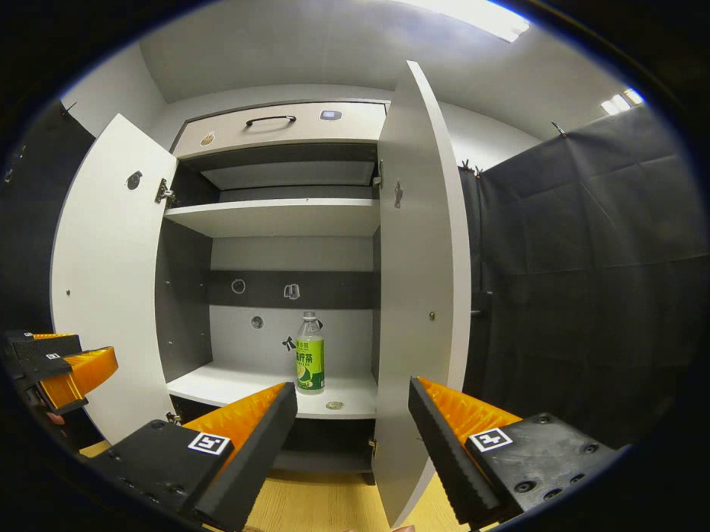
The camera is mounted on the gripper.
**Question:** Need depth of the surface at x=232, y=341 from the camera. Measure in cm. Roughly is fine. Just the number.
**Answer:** 64

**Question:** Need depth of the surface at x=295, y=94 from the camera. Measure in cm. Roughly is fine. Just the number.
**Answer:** 213

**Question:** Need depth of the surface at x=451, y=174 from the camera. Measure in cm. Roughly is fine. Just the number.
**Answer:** 18

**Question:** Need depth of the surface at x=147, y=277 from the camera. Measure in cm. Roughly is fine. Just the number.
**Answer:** 36

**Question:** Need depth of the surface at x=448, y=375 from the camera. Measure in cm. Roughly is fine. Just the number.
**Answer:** 16

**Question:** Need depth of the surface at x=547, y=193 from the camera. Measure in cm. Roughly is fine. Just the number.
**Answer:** 75

